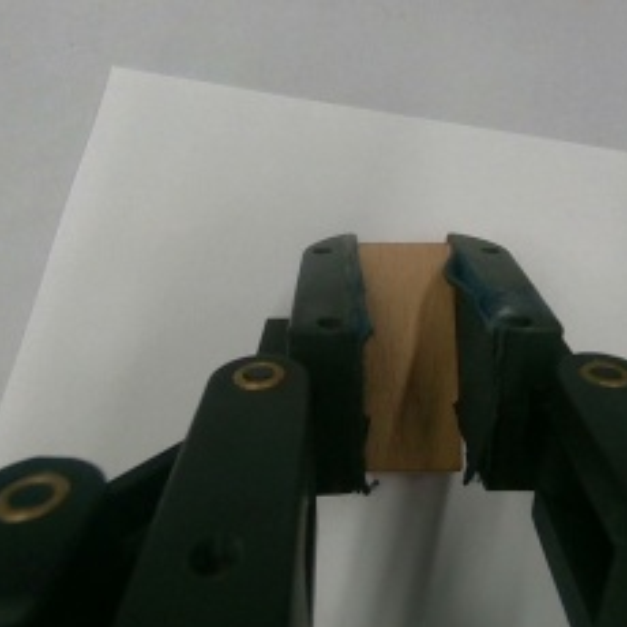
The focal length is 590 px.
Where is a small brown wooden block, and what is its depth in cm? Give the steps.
Pixel: (407, 353)
Endpoints: (408, 242), (414, 468)
Size in the image = sqrt((414 - 408)**2 + (468 - 242)**2) = 226 px
Real size ~ 4.0 cm
Distance = focal length * real size / size in the image = 590 * 4.0 / 226 = 10.4 cm
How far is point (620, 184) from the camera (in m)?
0.119
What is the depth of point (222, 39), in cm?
12.9
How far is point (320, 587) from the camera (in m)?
0.102
